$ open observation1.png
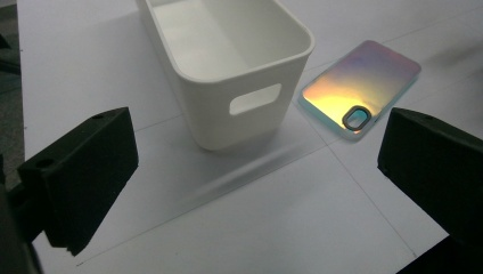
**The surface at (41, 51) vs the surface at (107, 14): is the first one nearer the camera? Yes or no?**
yes

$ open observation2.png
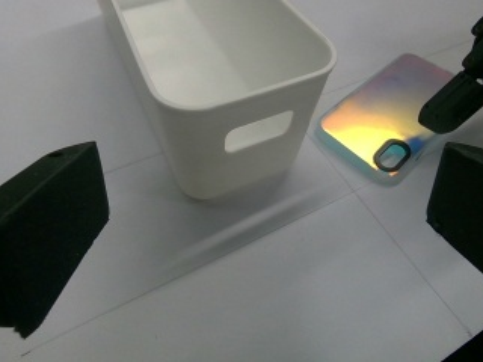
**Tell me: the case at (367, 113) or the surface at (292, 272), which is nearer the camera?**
surface at (292, 272)

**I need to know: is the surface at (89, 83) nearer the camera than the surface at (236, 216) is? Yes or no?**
no

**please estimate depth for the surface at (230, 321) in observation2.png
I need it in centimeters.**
18.3

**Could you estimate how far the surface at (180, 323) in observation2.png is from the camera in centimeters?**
18.2

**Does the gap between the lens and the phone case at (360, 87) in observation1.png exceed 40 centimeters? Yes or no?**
no

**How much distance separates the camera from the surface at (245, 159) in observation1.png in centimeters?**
22.2

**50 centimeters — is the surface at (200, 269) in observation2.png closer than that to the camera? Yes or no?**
yes

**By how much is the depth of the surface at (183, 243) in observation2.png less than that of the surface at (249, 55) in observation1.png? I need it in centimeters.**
6.2

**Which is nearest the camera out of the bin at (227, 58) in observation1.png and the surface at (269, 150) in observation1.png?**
surface at (269, 150) in observation1.png

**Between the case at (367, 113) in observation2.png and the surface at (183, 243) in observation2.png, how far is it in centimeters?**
17.6

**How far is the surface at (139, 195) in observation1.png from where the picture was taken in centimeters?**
20.0

